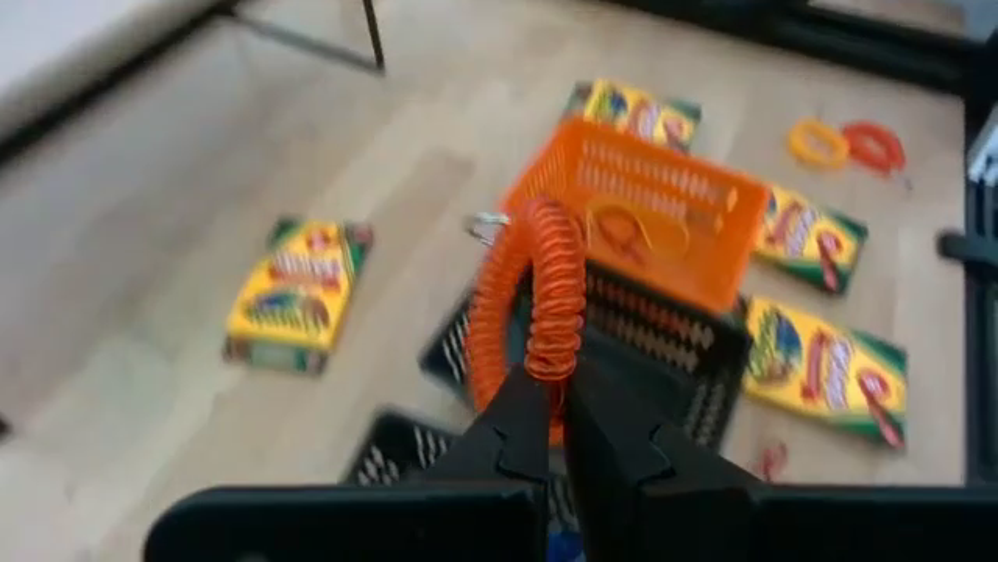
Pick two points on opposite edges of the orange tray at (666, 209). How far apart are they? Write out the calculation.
Actual size ~ 15.3 cm
Edges: (530, 166), (751, 252)
Apparent size = sqrt((751 - 530)**2 + (252 - 166)**2) = 237 px
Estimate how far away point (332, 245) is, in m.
0.366
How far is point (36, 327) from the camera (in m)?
0.340
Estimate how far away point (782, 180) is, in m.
0.423
